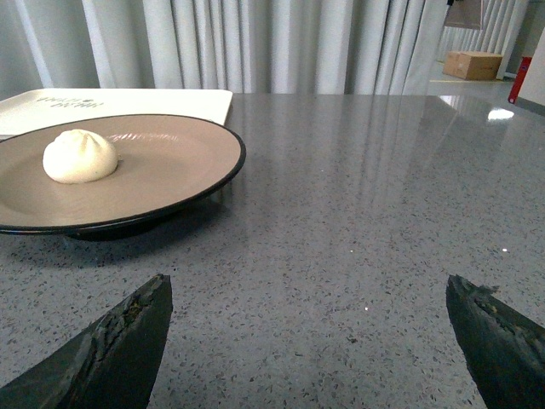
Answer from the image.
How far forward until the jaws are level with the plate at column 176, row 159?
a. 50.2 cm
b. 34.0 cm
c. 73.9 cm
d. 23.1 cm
d
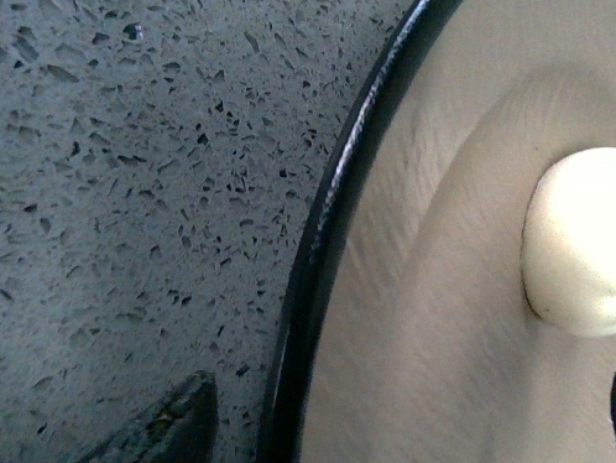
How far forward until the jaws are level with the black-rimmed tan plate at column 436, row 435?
1.5 cm
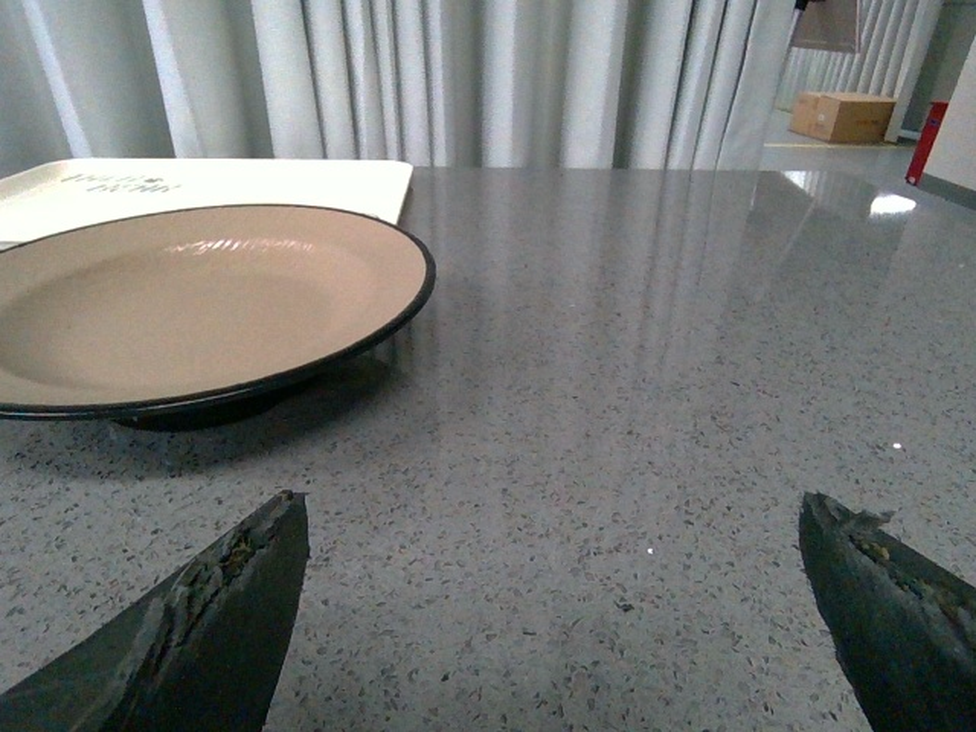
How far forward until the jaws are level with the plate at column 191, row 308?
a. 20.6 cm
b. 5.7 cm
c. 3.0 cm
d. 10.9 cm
a
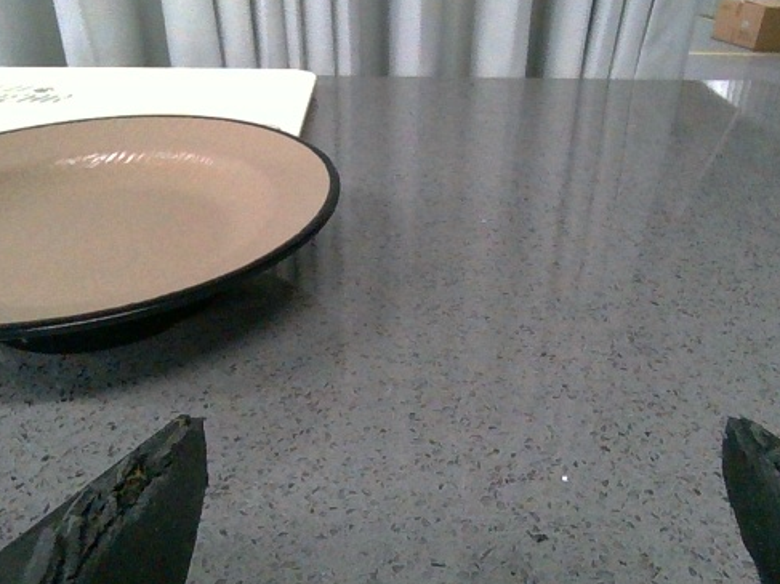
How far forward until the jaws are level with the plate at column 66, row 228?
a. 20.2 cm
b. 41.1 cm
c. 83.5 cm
a
